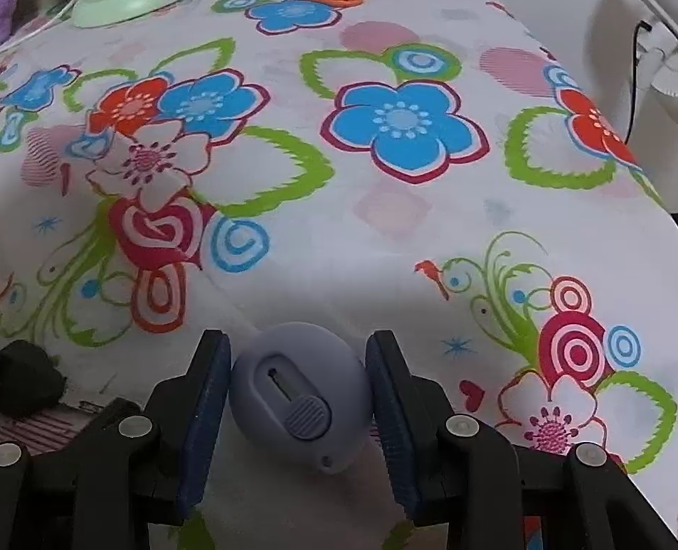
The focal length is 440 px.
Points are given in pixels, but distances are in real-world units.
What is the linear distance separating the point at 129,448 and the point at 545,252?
153 mm

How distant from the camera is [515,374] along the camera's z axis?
132 mm

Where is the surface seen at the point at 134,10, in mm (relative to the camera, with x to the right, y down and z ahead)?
(-194, -254, 332)

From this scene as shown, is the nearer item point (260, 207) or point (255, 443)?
point (255, 443)

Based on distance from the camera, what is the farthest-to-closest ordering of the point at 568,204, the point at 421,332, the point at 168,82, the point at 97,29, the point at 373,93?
1. the point at 97,29
2. the point at 168,82
3. the point at 373,93
4. the point at 568,204
5. the point at 421,332

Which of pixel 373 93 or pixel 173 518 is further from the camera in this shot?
pixel 373 93

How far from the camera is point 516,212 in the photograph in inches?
6.67

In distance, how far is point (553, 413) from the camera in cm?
12.3

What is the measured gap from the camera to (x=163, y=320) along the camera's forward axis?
148 mm

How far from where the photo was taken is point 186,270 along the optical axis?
160 mm

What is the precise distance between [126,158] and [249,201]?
80 millimetres

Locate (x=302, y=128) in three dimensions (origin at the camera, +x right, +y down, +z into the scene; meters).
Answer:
(-0.017, -0.071, 0.206)

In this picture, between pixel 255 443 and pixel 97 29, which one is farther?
pixel 97 29

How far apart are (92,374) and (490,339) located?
5.44 inches

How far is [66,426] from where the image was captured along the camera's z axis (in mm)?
124

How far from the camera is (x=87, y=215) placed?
0.590 feet

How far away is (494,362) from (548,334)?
2.3cm

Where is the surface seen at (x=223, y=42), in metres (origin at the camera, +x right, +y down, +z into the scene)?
(-0.080, -0.165, 0.273)

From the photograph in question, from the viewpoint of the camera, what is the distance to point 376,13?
288mm

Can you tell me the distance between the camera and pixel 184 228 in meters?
0.17

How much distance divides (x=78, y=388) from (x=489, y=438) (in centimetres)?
13.3

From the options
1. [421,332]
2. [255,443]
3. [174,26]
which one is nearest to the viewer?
[255,443]

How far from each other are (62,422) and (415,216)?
0.504ft
